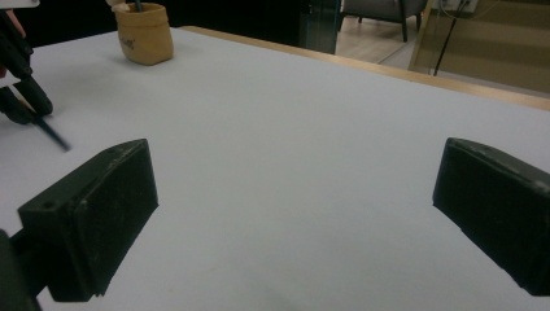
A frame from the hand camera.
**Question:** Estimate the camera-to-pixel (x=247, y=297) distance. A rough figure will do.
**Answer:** 15 cm

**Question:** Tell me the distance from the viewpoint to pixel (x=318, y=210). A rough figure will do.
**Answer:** 20 cm

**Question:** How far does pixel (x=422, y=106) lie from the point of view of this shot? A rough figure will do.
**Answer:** 33 cm

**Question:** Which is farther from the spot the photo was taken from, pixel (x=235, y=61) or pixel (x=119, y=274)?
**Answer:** pixel (x=235, y=61)

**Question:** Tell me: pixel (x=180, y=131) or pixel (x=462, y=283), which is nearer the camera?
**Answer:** pixel (x=462, y=283)

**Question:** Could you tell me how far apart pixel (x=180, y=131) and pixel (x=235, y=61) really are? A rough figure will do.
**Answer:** 22 cm

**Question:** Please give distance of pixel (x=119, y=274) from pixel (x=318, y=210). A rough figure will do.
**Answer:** 13 cm

